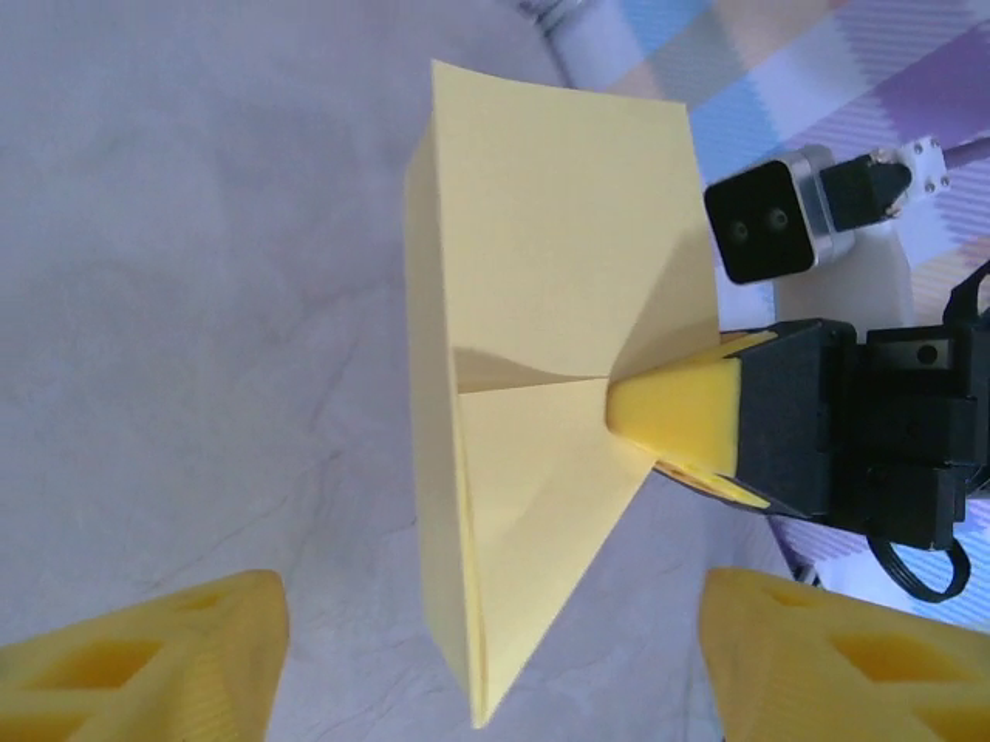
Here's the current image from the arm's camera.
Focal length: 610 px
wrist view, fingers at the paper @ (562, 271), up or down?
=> Up.
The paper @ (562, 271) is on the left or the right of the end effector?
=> Right.
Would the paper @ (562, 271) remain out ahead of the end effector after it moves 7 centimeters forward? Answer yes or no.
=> Yes.
